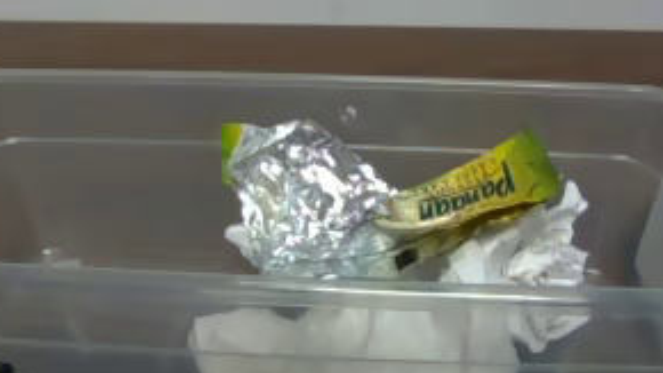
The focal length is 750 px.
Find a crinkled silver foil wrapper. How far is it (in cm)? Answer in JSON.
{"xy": [314, 193], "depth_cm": 31.6}
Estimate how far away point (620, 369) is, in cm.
22.6
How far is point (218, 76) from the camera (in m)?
0.321
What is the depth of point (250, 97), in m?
0.322
